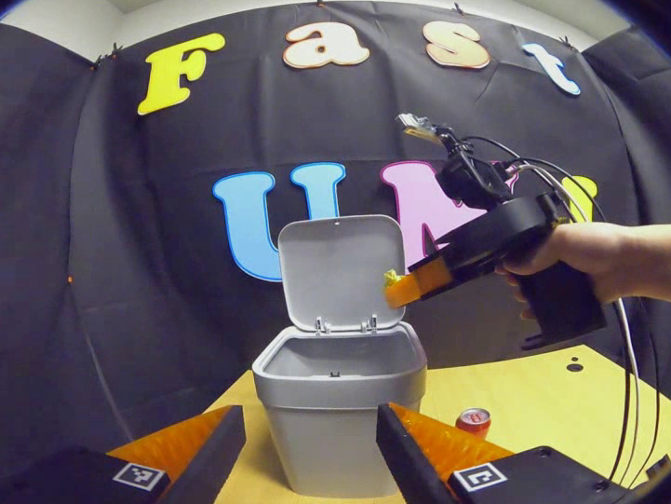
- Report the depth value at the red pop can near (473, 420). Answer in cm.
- Estimated at 39.8 cm.
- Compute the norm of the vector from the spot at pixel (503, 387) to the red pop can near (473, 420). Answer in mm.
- roughly 322 mm
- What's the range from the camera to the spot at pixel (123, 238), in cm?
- Estimated at 67.9 cm.
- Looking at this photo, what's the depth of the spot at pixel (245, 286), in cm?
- It's 74.6 cm away.
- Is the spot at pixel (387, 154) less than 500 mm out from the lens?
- No.
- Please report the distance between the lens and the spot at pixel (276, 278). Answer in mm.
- It's 732 mm away.
